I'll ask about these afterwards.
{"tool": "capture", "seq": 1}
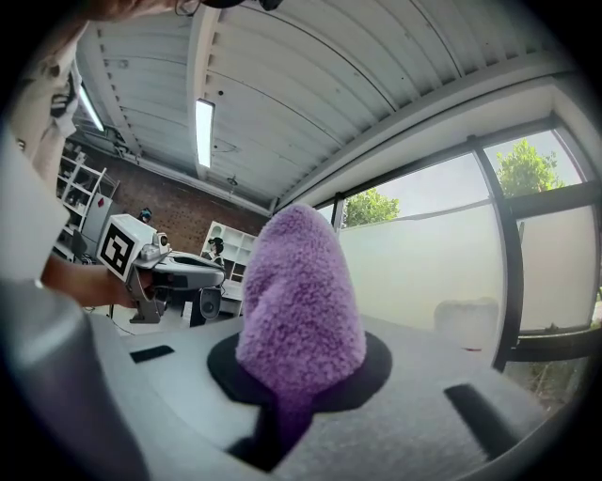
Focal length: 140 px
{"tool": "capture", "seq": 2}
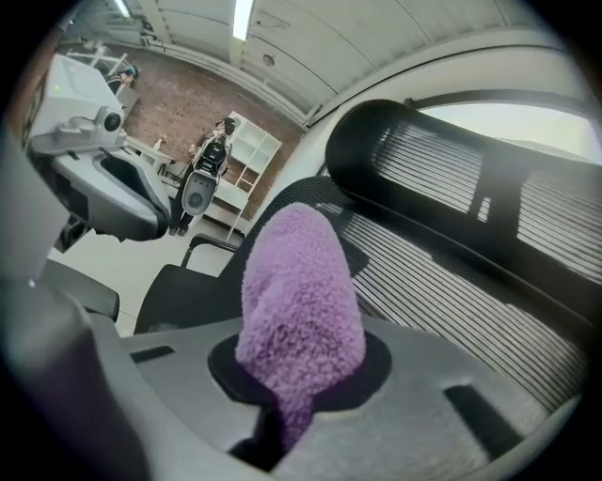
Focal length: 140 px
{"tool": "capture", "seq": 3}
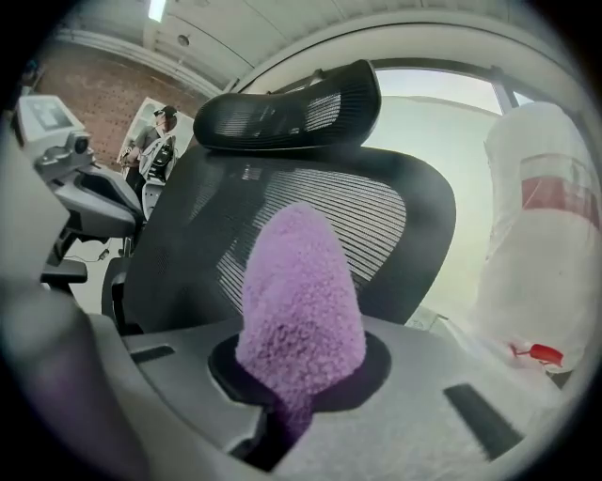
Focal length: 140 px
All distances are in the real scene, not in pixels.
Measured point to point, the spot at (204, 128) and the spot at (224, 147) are 0.09 m apart.
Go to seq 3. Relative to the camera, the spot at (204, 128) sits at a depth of 0.23 m.
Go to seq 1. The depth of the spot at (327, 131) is 1.42 m.
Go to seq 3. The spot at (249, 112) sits 0.23 m from the camera.
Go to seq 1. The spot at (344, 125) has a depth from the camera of 1.30 m.
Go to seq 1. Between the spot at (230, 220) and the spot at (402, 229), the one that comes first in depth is the spot at (402, 229).
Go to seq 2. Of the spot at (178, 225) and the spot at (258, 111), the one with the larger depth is the spot at (258, 111).
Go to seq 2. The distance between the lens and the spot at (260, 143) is 2.17 m.
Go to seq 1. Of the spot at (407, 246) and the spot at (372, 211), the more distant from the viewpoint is the spot at (372, 211).
